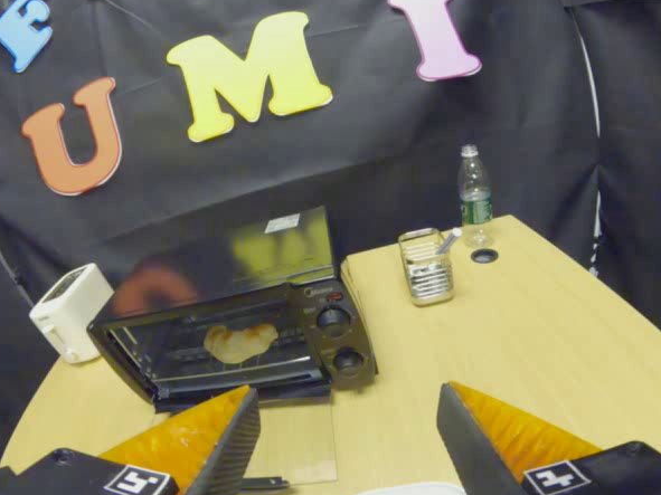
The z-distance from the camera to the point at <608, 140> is 74.8cm.
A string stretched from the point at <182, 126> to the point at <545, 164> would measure 94.9cm.
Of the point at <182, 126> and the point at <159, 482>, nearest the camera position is the point at <159, 482>.
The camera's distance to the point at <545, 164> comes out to 84.5cm.
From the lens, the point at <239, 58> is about 70.6cm away.
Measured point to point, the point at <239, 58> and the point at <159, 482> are 87.1cm apart.
